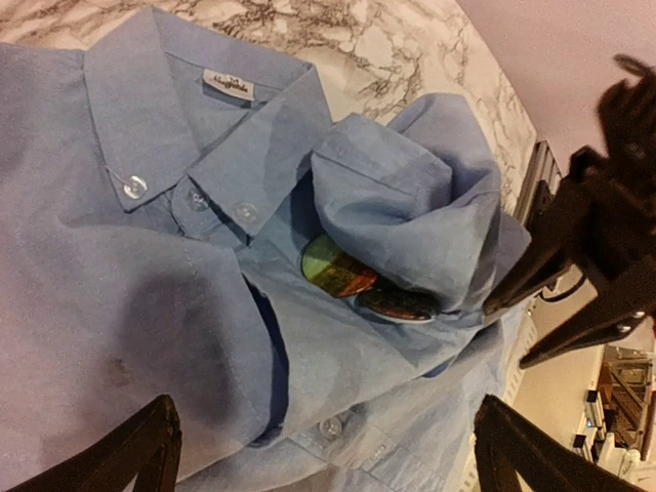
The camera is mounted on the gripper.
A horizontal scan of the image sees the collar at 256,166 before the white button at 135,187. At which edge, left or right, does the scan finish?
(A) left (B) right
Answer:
(A)
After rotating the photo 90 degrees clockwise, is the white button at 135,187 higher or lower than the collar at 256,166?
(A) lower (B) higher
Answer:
(B)
